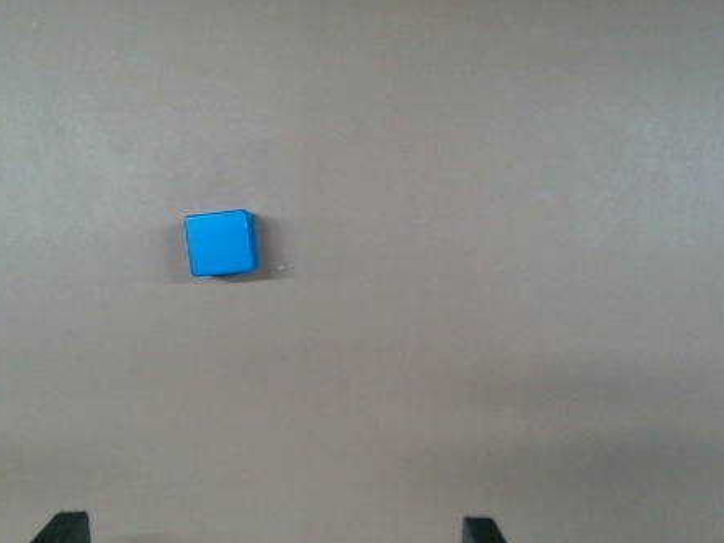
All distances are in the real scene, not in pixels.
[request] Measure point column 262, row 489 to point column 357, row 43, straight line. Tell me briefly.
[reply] Around 39.7 centimeters.
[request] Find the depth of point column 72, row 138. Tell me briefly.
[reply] It's 53.2 centimeters away.
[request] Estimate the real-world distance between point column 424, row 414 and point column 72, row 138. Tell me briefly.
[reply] They're about 38.8 centimeters apart.
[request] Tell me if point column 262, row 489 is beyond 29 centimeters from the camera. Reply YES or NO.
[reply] YES
